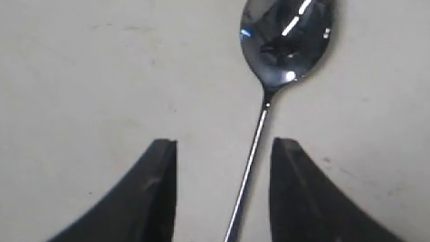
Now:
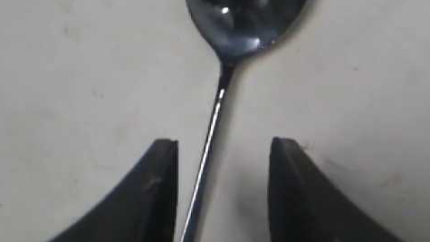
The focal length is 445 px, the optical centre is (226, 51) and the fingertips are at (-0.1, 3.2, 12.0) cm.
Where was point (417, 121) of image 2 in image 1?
[413, 143]
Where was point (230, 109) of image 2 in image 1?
[270, 127]
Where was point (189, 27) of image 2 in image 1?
[242, 63]
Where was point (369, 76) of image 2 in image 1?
[375, 105]
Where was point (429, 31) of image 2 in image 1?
[420, 74]
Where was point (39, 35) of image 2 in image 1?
[132, 65]
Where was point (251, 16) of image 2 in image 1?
[287, 57]
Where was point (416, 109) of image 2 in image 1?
[412, 133]
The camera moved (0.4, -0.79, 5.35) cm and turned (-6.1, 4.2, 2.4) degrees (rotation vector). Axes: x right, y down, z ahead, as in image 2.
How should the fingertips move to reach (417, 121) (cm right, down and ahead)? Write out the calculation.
Match in image 1: (413, 143)
Lens distortion: small
With the camera's turn undone = (413, 143) rotated by (6.1, -4.2, -2.4) degrees = (376, 86)
Disparity in x = 376 - 417 = -41 px
Pixels from centre = 376 - 226 = 150 px
Depth = (focal length * move right - pixels from centre * move ahead) / disparity = (445 * 0.4 - 150 * 5.35) / (-41) = (178 - 802.5) / (-41) = -624.5 / (-41) = 15.2 cm
Right of the camera = (x - centre x) * depth / focal length = (417 - 226) * 15.2 / 445 = 6.5 cm
Down from the camera = (y - centre y) * depth / focal length = (121 - 51) * 15.2 / 445 = 2.4 cm
From the fingertips = (right, down, depth) - fingertips = (6.5, 2.4, 15.2) - (-0.1, 3.2, 12.0) = (6.6, -0.8, 3.2) cm
Is that point where the fingertips would close? no
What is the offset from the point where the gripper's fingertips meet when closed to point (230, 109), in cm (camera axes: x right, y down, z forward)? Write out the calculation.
Match in image 1: (270, 127)
Lens distortion: small
With the camera's turn undone = (270, 127) rotated by (6.1, -4.2, -2.4) degrees = (239, 77)
Disparity in y = 77 - 109 = -32 px
Pixels from centre = 77 - 51 = 26 px
Depth = (focal length * move down - pixels from centre * move ahead) / disparity = (445 * (-0.79) - 26 * 5.35) / (-32) = (-351.55 - 139.1) / (-32) = -490.65 / (-32) = 15.3 cm
Right of the camera = (x - centre x) * depth / focal length = (230 - 226) * 15.3 / 445 = 0.1 cm
Down from the camera = (y - centre y) * depth / focal length = (109 - 51) * 15.3 / 445 = 2.0 cm
From the fingertips = (right, down, depth) - fingertips = (0.1, 2.0, 15.3) - (-0.1, 3.2, 12.0) = (0.2, -1.2, 3.3) cm
Is that point where the fingertips would close? no
